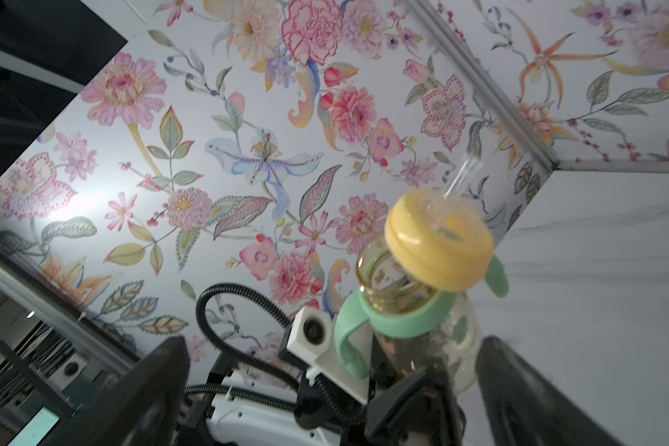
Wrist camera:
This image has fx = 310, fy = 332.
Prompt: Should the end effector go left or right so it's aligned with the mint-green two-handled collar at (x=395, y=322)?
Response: right

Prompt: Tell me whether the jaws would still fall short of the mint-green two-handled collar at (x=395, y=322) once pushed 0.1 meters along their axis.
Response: No.

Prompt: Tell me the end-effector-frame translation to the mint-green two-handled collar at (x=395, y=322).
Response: Right: 0.037 meters, then down: 0.061 meters, then forward: 0.064 meters.

